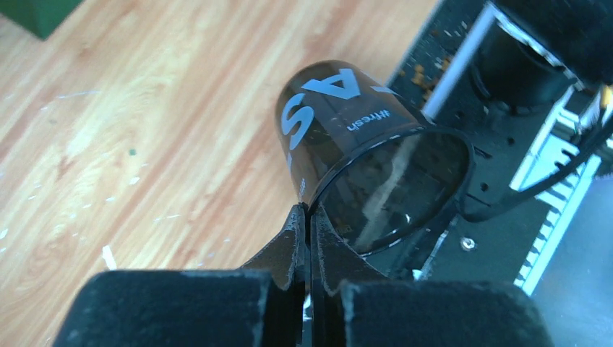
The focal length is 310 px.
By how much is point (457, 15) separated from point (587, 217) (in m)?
0.192

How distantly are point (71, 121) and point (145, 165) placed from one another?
0.290 feet

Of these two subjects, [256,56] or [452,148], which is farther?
[256,56]

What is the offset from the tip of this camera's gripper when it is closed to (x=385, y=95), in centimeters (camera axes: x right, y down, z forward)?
(3.7, -5.7, 0.1)

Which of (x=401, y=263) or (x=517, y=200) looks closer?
(x=517, y=200)

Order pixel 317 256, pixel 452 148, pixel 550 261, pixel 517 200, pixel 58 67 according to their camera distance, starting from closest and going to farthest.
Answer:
pixel 317 256 → pixel 452 148 → pixel 517 200 → pixel 550 261 → pixel 58 67

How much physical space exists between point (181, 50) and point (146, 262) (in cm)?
18.6

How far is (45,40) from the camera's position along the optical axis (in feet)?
0.986

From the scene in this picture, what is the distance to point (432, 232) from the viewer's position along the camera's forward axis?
0.745ft

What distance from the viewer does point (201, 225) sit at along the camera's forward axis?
25.0 centimetres

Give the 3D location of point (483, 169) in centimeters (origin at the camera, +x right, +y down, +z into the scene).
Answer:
(12.6, -0.5, 22.7)

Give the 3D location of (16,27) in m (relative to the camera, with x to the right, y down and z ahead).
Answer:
(-0.292, -0.147, 0.307)

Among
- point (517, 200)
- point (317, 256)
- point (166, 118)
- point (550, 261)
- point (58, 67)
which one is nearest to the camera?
point (317, 256)

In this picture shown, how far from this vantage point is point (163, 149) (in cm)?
26.6

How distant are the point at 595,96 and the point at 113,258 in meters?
0.400

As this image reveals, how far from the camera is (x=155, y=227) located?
254 mm

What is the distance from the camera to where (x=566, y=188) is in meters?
0.223

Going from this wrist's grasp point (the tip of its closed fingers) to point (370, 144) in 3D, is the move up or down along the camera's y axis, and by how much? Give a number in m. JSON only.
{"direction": "up", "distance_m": 0.030}

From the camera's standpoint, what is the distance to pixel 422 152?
0.156 meters

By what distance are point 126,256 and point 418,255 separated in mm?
230

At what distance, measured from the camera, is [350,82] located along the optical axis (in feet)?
0.526

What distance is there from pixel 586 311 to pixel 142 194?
34.1 cm

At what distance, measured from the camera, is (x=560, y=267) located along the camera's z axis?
0.706ft

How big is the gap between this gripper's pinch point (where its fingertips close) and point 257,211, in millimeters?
107

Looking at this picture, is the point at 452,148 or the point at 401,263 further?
the point at 401,263

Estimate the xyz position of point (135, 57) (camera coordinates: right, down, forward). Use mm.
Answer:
(-163, -110, 286)

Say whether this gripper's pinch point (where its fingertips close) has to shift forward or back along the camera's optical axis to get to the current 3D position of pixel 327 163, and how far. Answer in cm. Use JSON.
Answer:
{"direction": "back", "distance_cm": 2.1}
